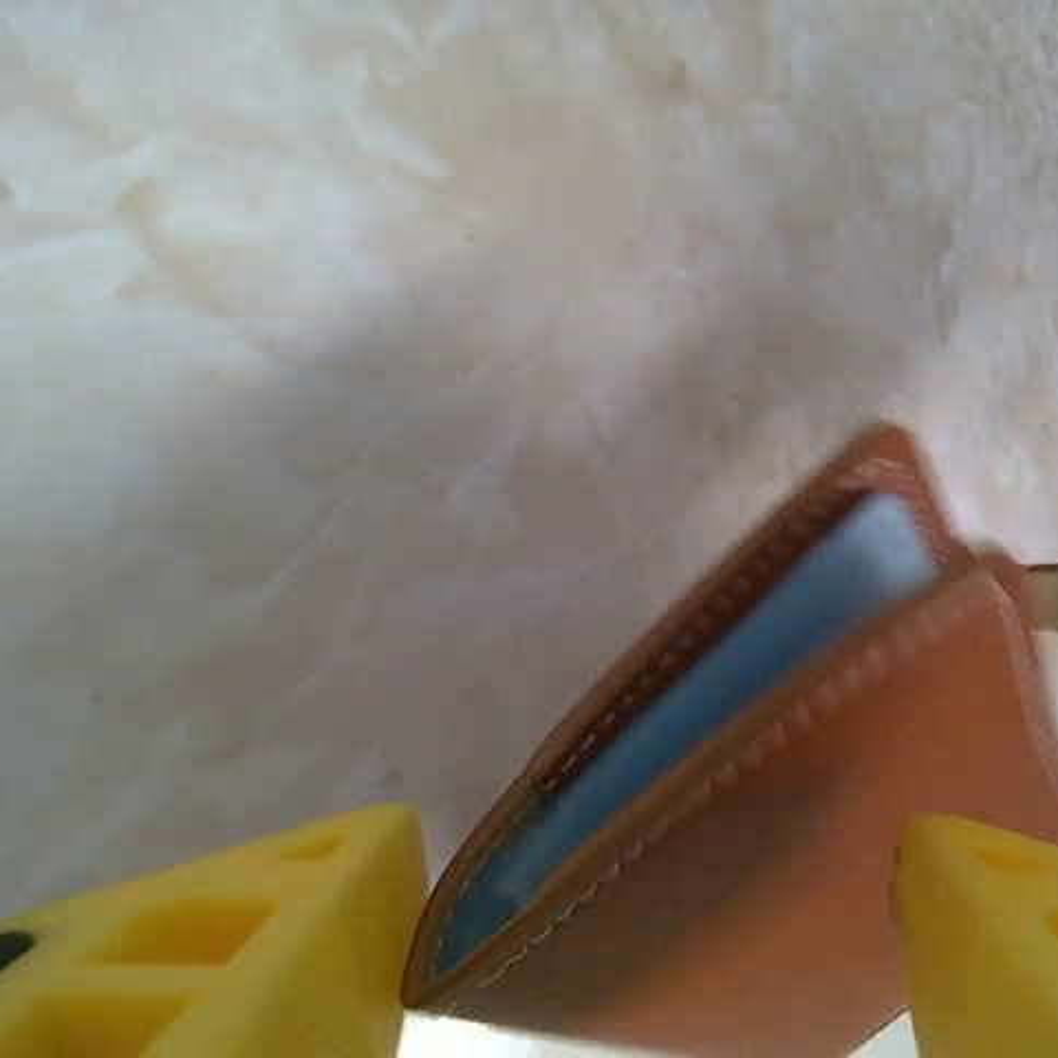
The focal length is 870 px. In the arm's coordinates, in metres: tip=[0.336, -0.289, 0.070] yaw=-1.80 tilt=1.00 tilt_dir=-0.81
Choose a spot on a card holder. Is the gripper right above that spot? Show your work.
Card holder: pixel (779, 796)
Going straight down, the gripper lands at: (660, 852)
Offset right in the image ≈ 0.006 m
Offset up in the image ≈ 0.005 m
Image right, in the arm's axes = (cos(yaw), sin(yaw)) = (cos(-1.80), sin(-1.80)) = (-0.227, -0.974)
Image up, in the arm's axes = (-sin(yaw), cos(yaw)) = (0.974, -0.227)
Move = offset right × image right + offset up × image up = 0.006 × (-0.227, -0.974) + 0.005 × (0.974, -0.227) = (0.004, -0.007) m
New position = tip + move = (0.336, -0.289) + (0.004, -0.007) = (0.340, -0.296) m
Length of the move = √(0.004² + (-0.007)²) = 0.008 m
Lined up (within 0.02 m)? 0.008 < 0.02, so yes
